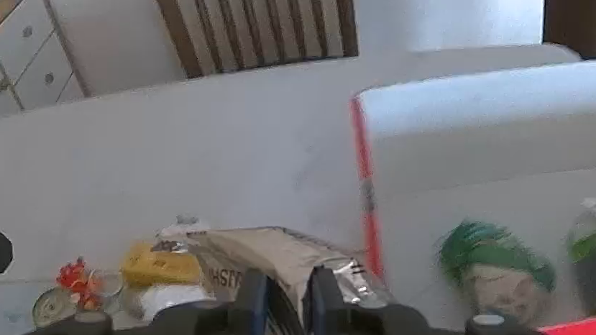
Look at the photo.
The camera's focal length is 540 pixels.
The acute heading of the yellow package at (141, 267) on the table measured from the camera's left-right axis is 10°.
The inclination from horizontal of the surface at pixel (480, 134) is 87°.
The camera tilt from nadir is 49°.
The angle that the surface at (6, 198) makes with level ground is 0°.
